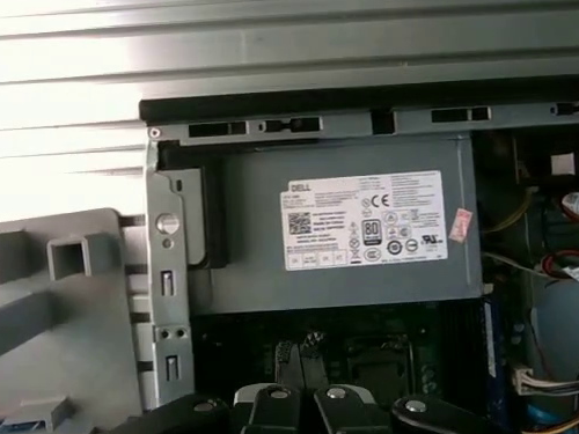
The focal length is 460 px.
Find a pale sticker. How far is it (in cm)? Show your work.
Location: (383, 219)
Opposite edges: (283, 226), (444, 215)
Apparent size = √((444 − 283)² + (226 − 215)²) = 161 px
Real size ≈ 7.7 cm
Distance = focal length × real size ÷ apparent size = 460 × 7.7 ÷ 161 = 22.0 cm
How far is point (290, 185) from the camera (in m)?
0.22
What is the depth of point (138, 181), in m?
0.38
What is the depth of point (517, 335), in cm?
34.9
